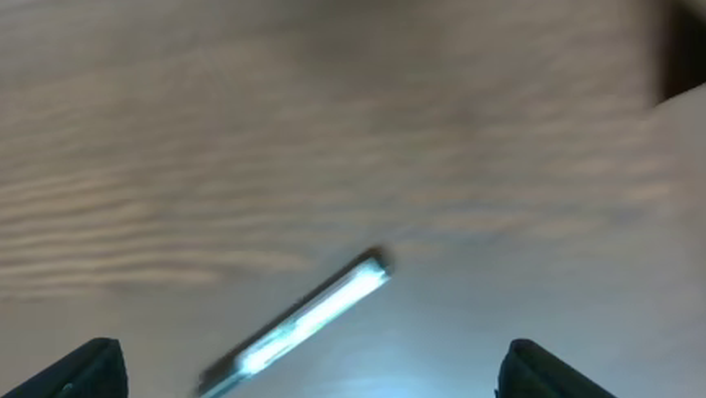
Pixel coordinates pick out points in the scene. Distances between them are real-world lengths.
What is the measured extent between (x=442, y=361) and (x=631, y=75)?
0.619 feet

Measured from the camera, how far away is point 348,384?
0.313 metres

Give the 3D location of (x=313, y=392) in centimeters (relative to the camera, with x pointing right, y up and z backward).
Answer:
(-2.4, -11.4, -31.5)

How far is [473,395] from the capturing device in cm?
30.6

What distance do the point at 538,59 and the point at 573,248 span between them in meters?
0.107

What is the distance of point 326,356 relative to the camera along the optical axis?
31.4cm

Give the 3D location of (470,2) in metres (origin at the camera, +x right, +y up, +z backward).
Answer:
(0.067, 0.113, -0.308)

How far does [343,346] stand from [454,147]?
0.132m

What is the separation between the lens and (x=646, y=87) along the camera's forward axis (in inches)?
11.74

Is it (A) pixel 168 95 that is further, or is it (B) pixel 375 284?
(A) pixel 168 95

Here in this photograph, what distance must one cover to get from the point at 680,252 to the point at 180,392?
0.972ft

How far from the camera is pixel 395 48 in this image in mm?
312

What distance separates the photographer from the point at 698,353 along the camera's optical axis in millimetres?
295

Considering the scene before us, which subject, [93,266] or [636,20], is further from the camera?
[93,266]

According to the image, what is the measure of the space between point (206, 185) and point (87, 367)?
250 millimetres

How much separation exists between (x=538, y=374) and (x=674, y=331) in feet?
0.848

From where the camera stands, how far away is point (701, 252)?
0.295 m

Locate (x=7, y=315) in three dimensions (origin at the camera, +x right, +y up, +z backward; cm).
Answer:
(-23.2, -7.8, -33.6)

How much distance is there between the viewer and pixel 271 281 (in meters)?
0.318

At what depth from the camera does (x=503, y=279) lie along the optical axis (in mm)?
305

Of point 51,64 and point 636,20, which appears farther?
point 51,64
